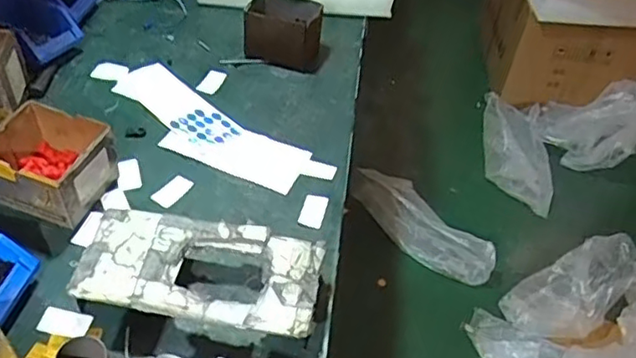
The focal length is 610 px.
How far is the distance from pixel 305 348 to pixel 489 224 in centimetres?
138.2

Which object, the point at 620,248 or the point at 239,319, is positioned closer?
the point at 239,319

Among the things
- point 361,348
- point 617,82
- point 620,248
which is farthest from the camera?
point 617,82

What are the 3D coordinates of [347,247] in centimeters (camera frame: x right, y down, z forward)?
(8.7, 20.0, 179.1)

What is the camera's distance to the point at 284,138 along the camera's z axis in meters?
1.055

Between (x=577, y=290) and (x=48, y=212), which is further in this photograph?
(x=577, y=290)

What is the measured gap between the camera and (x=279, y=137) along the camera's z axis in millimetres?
1055

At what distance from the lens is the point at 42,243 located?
2.878 ft

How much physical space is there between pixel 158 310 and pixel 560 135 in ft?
5.733

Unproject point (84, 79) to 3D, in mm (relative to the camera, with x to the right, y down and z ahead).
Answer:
(-430, -182, 1118)

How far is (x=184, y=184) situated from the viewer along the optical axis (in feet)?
3.160

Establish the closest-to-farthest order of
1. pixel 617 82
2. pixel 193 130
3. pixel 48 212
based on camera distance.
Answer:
pixel 48 212
pixel 193 130
pixel 617 82

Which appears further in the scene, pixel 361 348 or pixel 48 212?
pixel 361 348

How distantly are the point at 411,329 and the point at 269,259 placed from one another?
0.928m

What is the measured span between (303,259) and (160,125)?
40.2 cm

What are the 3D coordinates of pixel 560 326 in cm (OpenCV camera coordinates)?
(64.7, 39.5, 164.0)

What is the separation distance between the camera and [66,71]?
1.124m

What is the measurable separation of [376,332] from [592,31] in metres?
1.265

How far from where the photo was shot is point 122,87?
1.108m

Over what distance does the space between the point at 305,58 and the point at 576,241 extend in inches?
49.46

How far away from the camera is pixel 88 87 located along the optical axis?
1.108 meters

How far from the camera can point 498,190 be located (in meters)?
2.034

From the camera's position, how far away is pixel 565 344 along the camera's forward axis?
1624 millimetres
